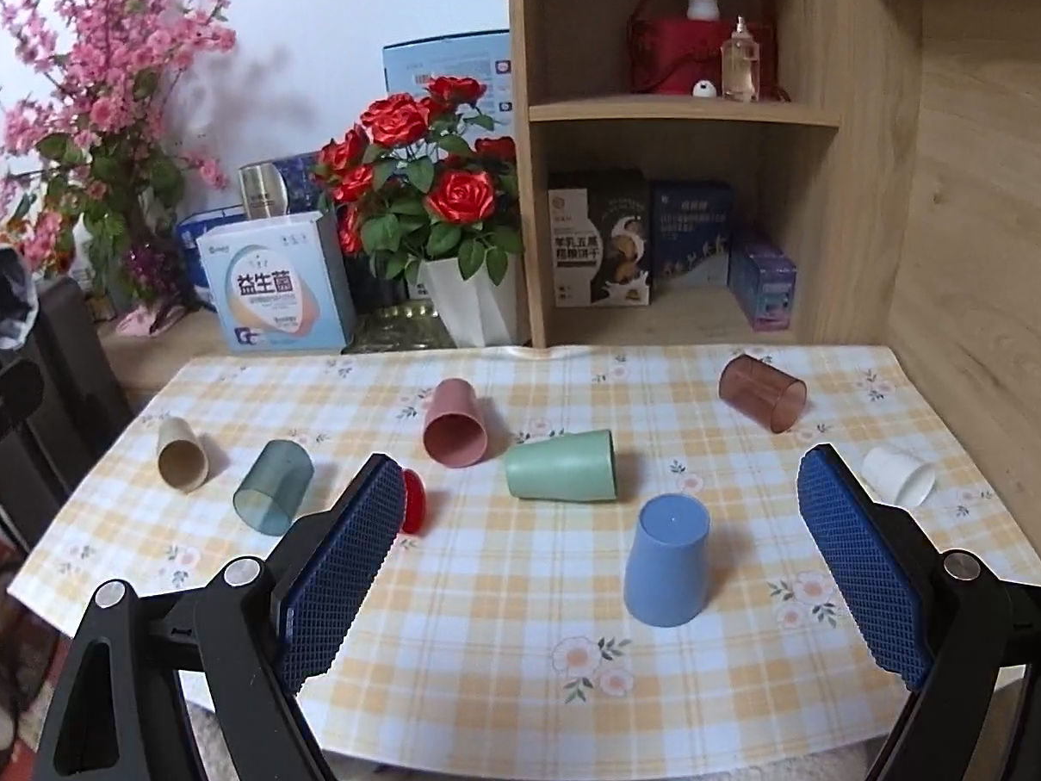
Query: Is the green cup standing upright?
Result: No, it's on its side.
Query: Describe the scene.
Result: Several cups in different colours are spread over a table with a yellow and white checked cloth, most of them lying on their sides. Behind them are artificial-looking pink and red flowers, some boxes and a wooden shelf unit. Black gripper fingers with blue textured pads reach in from the bottom.
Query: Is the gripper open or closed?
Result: The gripper is open.
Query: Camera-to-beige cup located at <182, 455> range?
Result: around 0.507 m
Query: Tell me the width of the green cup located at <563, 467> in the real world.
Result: around 0.065 m
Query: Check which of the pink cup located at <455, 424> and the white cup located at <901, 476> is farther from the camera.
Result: the pink cup
